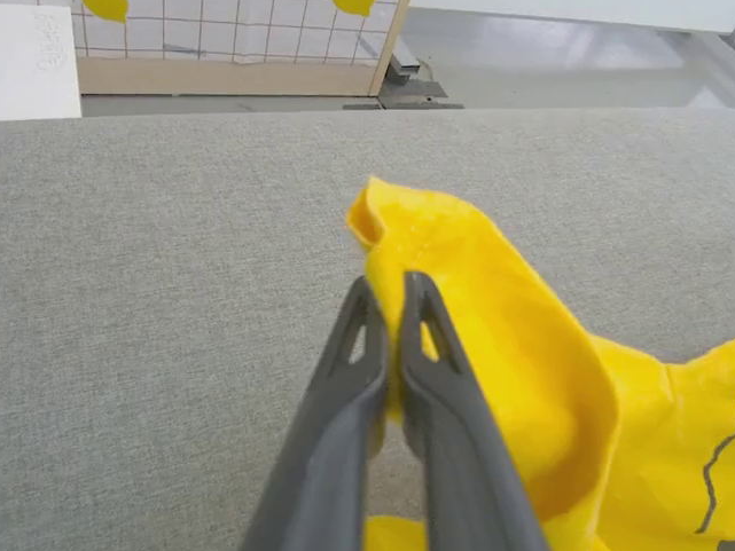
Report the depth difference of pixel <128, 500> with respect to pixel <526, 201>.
-0.16 metres

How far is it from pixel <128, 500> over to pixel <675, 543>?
0.22 metres

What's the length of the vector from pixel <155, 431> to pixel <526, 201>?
0.25 metres

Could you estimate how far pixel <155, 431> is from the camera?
0.20 metres

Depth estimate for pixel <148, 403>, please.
0.21 metres

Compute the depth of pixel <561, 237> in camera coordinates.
0.33 metres

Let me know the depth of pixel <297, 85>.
0.89 metres

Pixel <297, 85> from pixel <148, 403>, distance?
0.77 metres

